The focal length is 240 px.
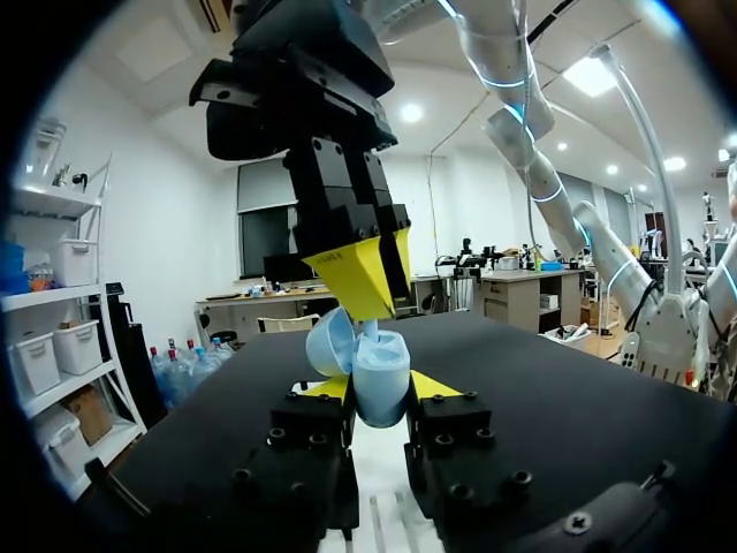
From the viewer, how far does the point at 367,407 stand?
0.103 metres

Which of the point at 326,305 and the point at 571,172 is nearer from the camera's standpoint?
the point at 326,305

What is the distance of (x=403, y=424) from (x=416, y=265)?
2797mm

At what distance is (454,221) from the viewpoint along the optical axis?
302.7 centimetres

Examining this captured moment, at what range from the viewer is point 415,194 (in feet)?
9.738

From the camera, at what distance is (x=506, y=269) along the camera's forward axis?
8.050ft

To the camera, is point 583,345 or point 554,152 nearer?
point 583,345

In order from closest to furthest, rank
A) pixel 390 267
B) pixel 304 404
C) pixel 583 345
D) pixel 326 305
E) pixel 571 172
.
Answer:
1. pixel 304 404
2. pixel 390 267
3. pixel 583 345
4. pixel 326 305
5. pixel 571 172

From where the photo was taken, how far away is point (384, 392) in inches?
3.95

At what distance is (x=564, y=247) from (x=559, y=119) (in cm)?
258.3

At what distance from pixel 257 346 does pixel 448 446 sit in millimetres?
613

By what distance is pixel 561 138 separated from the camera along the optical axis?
83.24 inches

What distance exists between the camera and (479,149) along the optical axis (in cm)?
284.0

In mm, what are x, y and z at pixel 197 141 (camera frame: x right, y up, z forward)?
(-1995, 1533, 1747)

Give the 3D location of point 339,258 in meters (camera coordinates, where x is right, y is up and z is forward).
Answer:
(-0.014, 0.008, 0.082)

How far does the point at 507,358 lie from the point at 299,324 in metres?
1.284

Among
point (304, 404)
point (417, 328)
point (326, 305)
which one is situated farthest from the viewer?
point (326, 305)

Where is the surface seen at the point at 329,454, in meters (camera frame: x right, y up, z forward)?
(-0.016, -0.057, 0.063)

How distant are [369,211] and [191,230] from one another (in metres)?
2.934

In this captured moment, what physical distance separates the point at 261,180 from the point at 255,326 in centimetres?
194.4

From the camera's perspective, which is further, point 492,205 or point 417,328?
point 492,205

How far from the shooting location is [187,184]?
1895 millimetres

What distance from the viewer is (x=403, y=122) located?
2.248m
